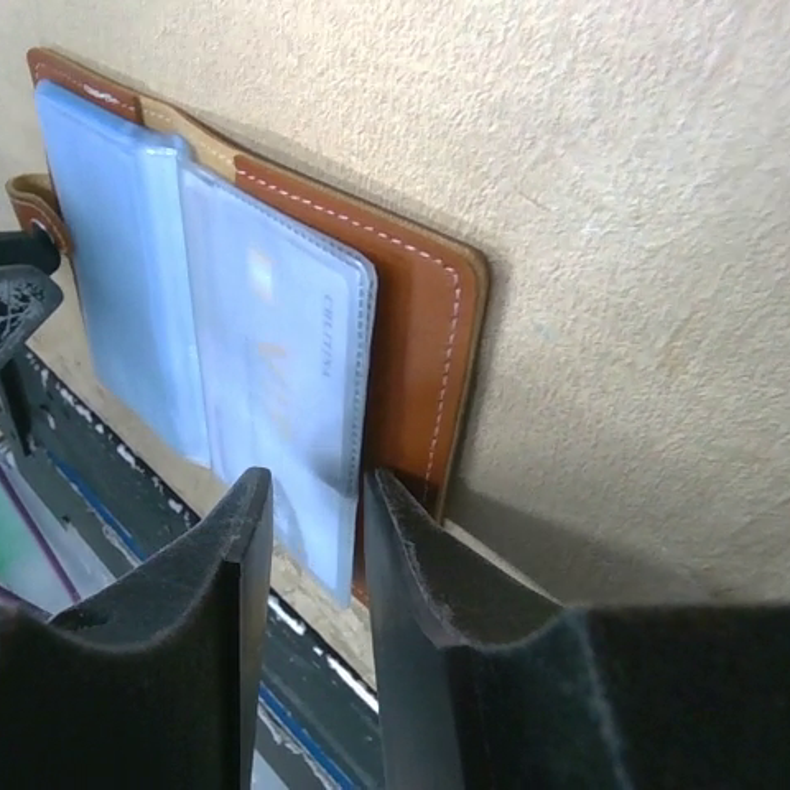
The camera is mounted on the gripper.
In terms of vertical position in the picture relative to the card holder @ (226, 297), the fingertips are further down.
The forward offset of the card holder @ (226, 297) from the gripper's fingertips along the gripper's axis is 0.036 meters.
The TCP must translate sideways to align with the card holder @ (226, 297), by 0.020 meters left.
